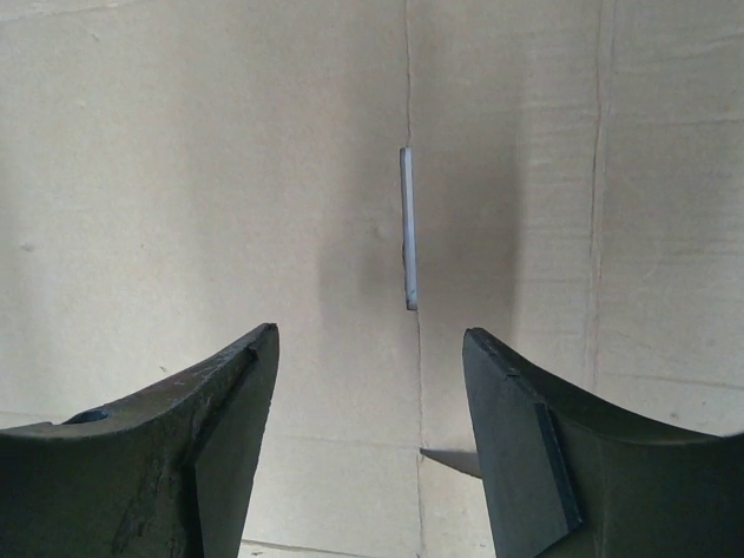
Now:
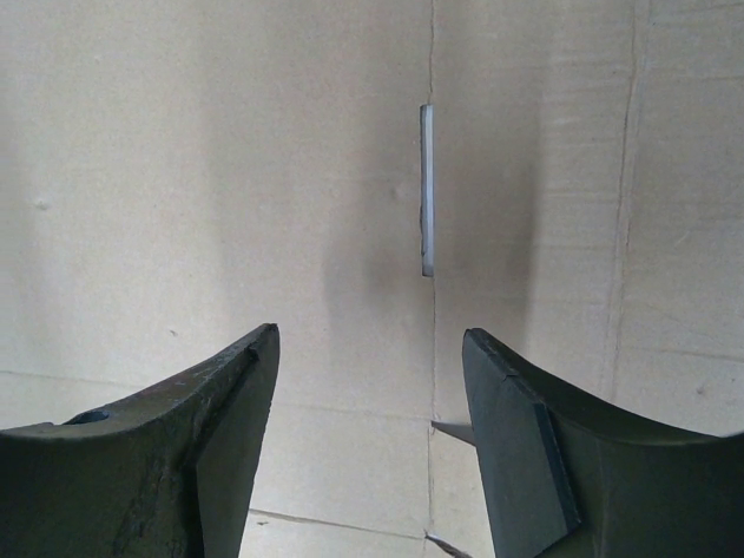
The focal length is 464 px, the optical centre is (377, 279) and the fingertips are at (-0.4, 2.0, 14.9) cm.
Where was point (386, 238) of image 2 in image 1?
[370, 274]
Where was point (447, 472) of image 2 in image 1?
[437, 497]
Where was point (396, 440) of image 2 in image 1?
[386, 468]
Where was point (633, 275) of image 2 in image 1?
[607, 306]
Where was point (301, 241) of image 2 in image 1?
[287, 278]
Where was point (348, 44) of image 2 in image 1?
[328, 90]
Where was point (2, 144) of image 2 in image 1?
out of view
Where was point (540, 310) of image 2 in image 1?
[521, 341]
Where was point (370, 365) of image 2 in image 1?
[359, 396]
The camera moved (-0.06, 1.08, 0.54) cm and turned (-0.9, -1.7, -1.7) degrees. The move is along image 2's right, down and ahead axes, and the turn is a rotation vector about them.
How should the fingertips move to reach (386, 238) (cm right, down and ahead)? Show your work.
In image 1: (370, 274)
Lens distortion: small
Without the rotation = (370, 274) rotated by (0.9, 1.7, 1.7) degrees = (384, 267)
Disparity in y = 267 - 238 = 29 px
Pixels from centre = 267 - 279 = -12 px
Depth = (focal length * move down - pixels from centre * move ahead) / disparity = (464 * 1.08 - (-12) * 0.54) / 29 = (501.12 - (-6.48)) / 29 = 507.6 / 29 = 17.5 cm
Right of the camera = (x - centre x) * depth / focal length = (386 - 377) * 17.5 / 464 = 0.3 cm
Down from the camera = (y - centre y) * depth / focal length = (238 - 279) * 17.5 / 464 = -1.5 cm
From the fingertips = (right, down, depth) - fingertips = (0.3, -1.5, 17.5) - (-0.4, 2.0, 14.9) = (0.7, -3.5, 2.6) cm
Between the fingers? no
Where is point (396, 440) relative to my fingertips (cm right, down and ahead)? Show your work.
In image 1: (386, 468)
Lens distortion: small
Without the rotation = (386, 468) rotated by (0.9, 1.7, 1.7) degrees = (394, 460)
Disparity in y = 460 - 440 = 20 px
Pixels from centre = 460 - 279 = 181 px
Depth = (focal length * move down - pixels from centre * move ahead) / disparity = (464 * 1.08 - 181 * 0.54) / 20 = (501.12 - 97.74) / 20 = 403.38 / 20 = 20.2 cm
Right of the camera = (x - centre x) * depth / focal length = (396 - 377) * 20.2 / 464 = 0.8 cm
Down from the camera = (y - centre y) * depth / focal length = (440 - 279) * 20.2 / 464 = 7.0 cm
From the fingertips = (right, down, depth) - fingertips = (0.8, 7.0, 20.2) - (-0.4, 2.0, 14.9) = (1.2, 5.0, 5.3) cm
Between the fingers? no
